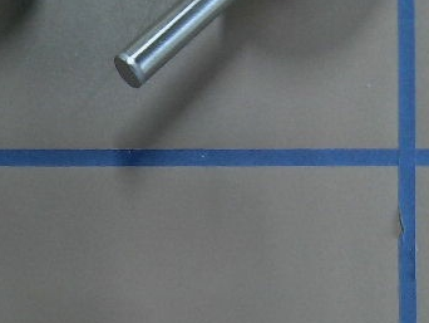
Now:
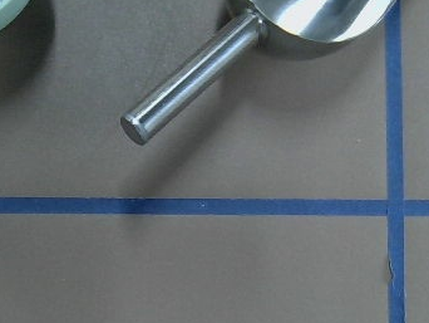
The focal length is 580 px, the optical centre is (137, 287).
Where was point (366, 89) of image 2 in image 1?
[377, 31]
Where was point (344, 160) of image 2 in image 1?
[353, 106]
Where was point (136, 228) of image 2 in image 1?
[132, 181]
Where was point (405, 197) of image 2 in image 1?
[417, 146]
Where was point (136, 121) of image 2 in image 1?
[131, 60]
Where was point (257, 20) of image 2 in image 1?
out of view
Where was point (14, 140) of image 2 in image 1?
[2, 88]
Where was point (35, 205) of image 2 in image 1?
[26, 157]
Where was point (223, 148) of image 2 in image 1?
[225, 95]
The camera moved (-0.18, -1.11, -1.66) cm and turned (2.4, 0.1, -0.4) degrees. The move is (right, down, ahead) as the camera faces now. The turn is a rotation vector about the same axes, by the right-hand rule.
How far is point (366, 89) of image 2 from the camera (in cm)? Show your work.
Same point in image 1: (377, 31)
Lens distortion: small
With the camera's turn undone = (377, 31) rotated by (-2.4, -0.1, 0.4) degrees = (373, 61)
Shift in y = 61 - 89 = -28 px
Pixels from centre = 61 - 287 = -226 px
Depth = (focal length * move down - pixels from centre * move ahead) / shift = (580 * (-1.11) - (-226) * (-1.66)) / (-28) = (-643.8 - 375.16) / (-28) = -1018.96 / (-28) = 36.4 cm
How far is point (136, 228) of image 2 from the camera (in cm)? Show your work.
Same point in image 1: (132, 181)
Lens distortion: small
With the camera's turn undone = (132, 181) rotated by (-2.4, -0.1, 0.4) degrees = (132, 206)
Shift in y = 206 - 228 = -22 px
Pixels from centre = 206 - 287 = -81 px
Depth = (focal length * move down - pixels from centre * move ahead) / shift = (580 * (-1.11) - (-81) * (-1.66)) / (-22) = (-643.8 - 134.46) / (-22) = -778.26 / (-22) = 35.4 cm
